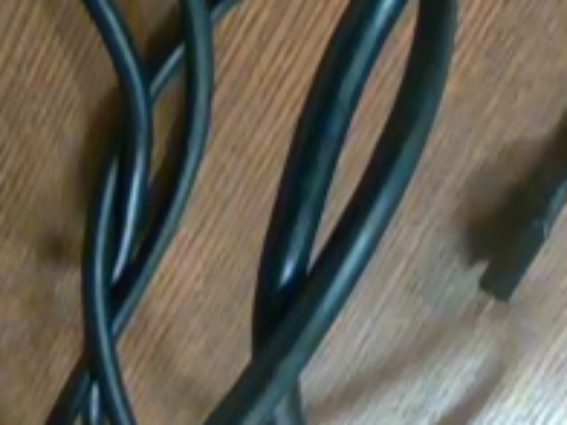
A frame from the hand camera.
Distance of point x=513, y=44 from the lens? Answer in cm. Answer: 20.0cm, roughly.
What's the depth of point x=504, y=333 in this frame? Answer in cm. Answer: About 22.7cm.
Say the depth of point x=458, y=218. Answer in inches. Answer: Around 8.5in.
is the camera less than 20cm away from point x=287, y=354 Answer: Yes
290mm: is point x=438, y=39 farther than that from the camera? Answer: No
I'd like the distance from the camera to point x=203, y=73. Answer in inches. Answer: About 7.8in.
